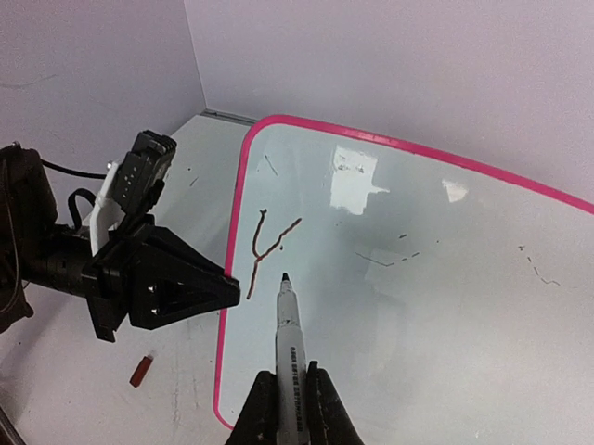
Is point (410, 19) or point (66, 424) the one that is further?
point (410, 19)

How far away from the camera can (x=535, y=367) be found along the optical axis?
0.17 m

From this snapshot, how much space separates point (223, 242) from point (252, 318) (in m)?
0.25

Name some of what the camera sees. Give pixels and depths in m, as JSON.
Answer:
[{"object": "board", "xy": [418, 307], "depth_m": 0.193}, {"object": "white marker", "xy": [290, 338], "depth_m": 0.108}]

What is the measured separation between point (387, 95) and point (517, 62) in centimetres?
23.6

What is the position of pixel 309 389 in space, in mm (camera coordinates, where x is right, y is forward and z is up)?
(5, 77, -44)

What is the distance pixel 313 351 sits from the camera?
0.750 ft

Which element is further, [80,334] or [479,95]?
[479,95]

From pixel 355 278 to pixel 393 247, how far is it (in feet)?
0.11

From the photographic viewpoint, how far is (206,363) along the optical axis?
1.167 feet

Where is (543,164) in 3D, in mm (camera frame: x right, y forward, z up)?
(439, 431, 102)

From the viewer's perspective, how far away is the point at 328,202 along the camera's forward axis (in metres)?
0.20

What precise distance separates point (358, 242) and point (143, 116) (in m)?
0.59

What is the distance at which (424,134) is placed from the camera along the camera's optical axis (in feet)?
1.75

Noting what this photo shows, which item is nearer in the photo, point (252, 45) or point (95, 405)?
point (95, 405)

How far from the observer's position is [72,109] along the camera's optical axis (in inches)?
17.64

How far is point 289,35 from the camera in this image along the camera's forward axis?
0.52 meters

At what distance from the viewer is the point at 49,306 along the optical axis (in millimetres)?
404
